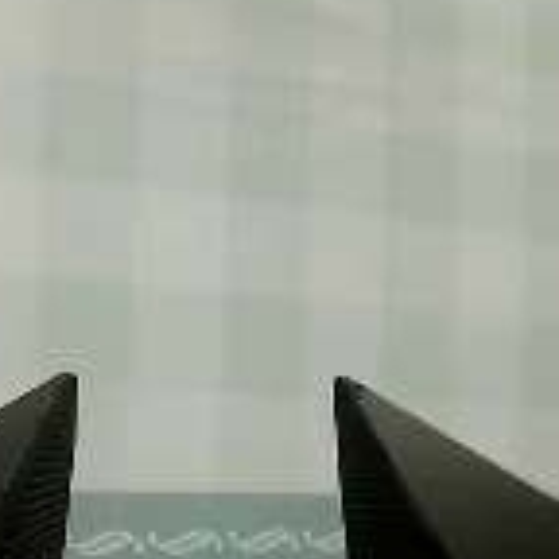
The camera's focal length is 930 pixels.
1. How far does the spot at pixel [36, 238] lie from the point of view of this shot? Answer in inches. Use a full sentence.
The distance from the camera to the spot at pixel [36, 238] is 13.7 inches.
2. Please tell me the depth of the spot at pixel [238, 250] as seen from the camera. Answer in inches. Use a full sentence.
The spot at pixel [238, 250] is at a depth of 15.1 inches.
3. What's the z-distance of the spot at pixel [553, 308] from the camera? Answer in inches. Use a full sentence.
The depth at the spot at pixel [553, 308] is 17.7 inches.
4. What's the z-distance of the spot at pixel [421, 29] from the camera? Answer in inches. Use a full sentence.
In this image, the depth of the spot at pixel [421, 29] is roughly 16.8 inches.
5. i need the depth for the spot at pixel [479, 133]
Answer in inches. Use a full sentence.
The picture puts the spot at pixel [479, 133] at a depth of 17.2 inches.
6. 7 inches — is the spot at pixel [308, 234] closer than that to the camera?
No
